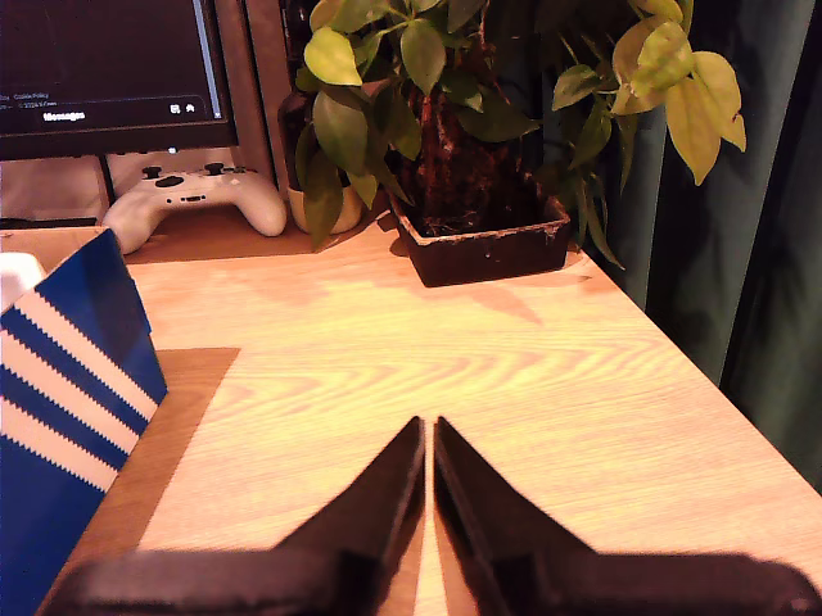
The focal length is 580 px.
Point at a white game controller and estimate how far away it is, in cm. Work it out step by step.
Position in the image: (135, 214)
Edges: (107, 214), (278, 193)
Span in pixels = sqrt((278 - 107)**2 + (214 - 193)**2) = 172 px
True span ~ 15.0 cm
Depth = focal length * true span / span in pixels = 580 * 15.0 / 172 = 50.6 cm
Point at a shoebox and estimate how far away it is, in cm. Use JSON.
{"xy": [81, 377], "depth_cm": 27.6}
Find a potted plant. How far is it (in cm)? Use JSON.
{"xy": [403, 76], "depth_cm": 39.2}
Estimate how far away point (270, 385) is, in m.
0.36
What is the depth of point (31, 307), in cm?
24.2
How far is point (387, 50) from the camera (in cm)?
38.1
